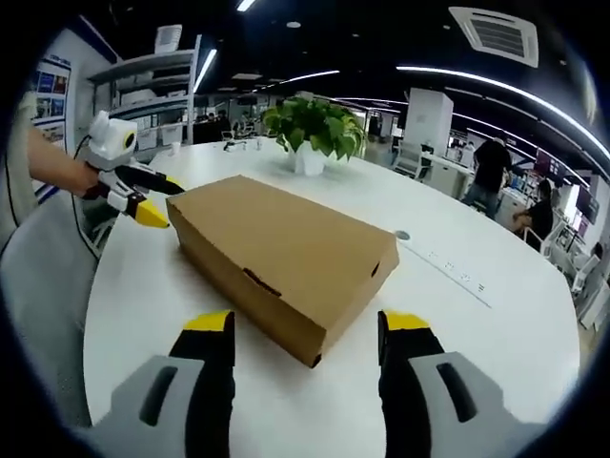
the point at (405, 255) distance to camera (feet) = 1.1
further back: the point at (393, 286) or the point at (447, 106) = point at (447, 106)
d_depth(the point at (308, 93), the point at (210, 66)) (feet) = 6.9
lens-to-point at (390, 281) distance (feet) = 0.9
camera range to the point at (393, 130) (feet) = 17.1
